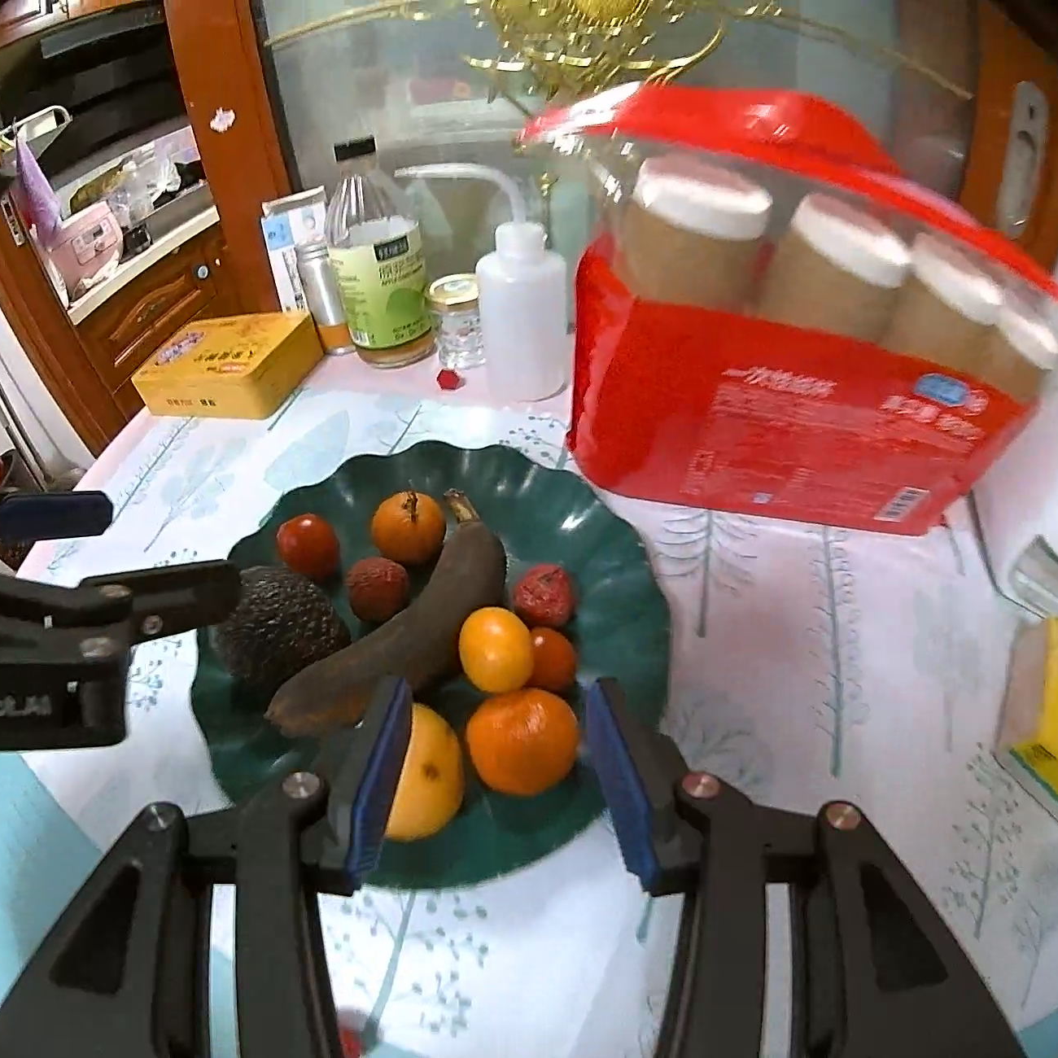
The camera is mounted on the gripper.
(1) Which way, left or right in the image, would the tomato at (308, 546) be shoved if the yellow citrus were pushed straight into it?
Solution: left
(2) If the camera were level and pointing due south, would the dark avocado be toward the east or west?
Solution: east
(3) Is a rightward move in the image the correct choice for getting from the tomato at (308, 546) to the yellow citrus?
Solution: yes
(4) Which thirds line could the yellow tin at (229, 367) reach without crossing the centre of the frame: right or left?
Solution: left
(5) Suppose someone pokes the dark avocado so it slides left in the picture; does it go away from the centre or toward the centre of the frame?
Solution: away from the centre
